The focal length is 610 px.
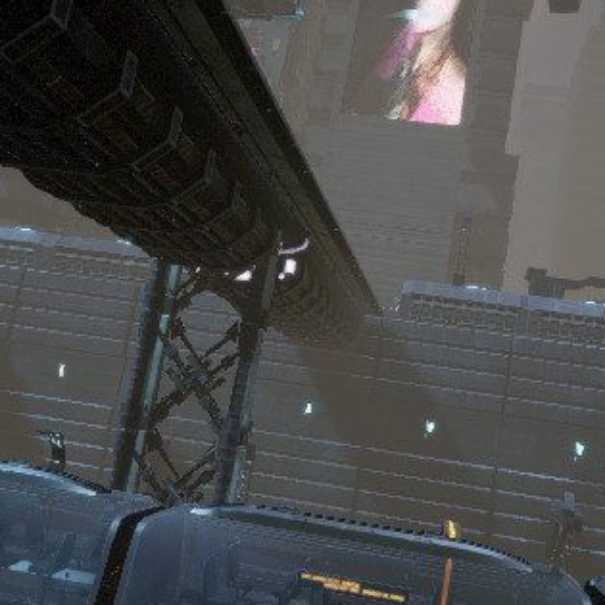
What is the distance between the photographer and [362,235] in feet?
134

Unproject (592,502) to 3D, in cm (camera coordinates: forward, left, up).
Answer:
(2450, -1257, -866)

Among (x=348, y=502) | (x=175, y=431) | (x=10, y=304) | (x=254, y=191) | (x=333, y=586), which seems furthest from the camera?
(x=10, y=304)

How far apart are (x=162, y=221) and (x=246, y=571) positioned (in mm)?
19323

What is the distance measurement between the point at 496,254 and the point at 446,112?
25.3 m

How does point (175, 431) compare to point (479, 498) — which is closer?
point (479, 498)

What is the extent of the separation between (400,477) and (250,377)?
541 inches

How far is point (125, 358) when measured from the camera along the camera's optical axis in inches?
1222

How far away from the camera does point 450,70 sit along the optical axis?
62390mm

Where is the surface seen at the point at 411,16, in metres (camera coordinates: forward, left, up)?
(61.23, -11.13, 27.74)

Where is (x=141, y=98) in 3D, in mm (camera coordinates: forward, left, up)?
(8754, 2041, 2649)

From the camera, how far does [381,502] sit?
87.1 feet

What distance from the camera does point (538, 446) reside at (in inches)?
1010

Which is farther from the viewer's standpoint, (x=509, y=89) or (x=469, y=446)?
(x=509, y=89)

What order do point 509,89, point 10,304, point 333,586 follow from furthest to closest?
point 509,89
point 10,304
point 333,586

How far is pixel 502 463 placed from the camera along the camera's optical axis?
1019 inches

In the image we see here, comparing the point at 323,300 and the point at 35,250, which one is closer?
the point at 323,300

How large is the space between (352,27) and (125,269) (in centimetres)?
2453

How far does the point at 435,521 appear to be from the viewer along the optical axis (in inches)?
1020

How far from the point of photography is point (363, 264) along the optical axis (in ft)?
133

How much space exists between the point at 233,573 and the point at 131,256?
22.6 m

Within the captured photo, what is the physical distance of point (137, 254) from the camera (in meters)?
32.4

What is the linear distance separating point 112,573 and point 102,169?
7.01m
